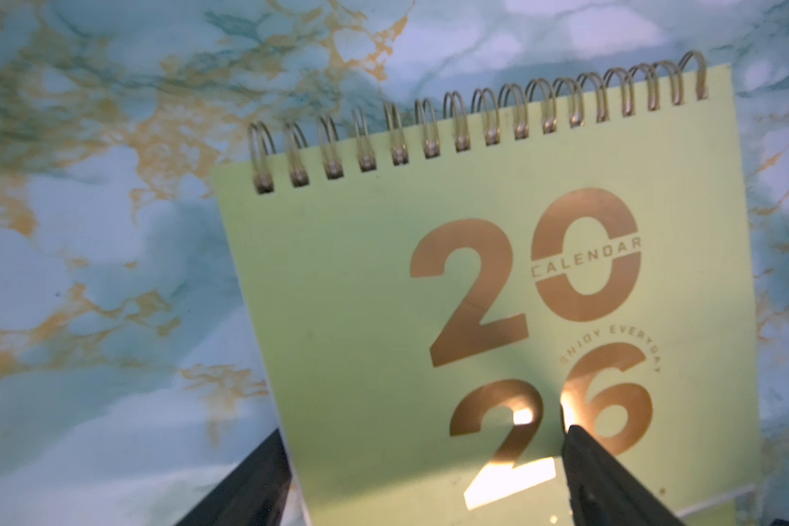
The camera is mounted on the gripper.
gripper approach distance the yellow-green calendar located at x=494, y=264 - 2 centimeters
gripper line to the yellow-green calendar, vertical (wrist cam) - up 5 centimeters
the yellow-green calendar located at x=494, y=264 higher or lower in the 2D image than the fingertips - higher
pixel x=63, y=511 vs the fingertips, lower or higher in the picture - lower
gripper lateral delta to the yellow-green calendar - right 2 centimeters
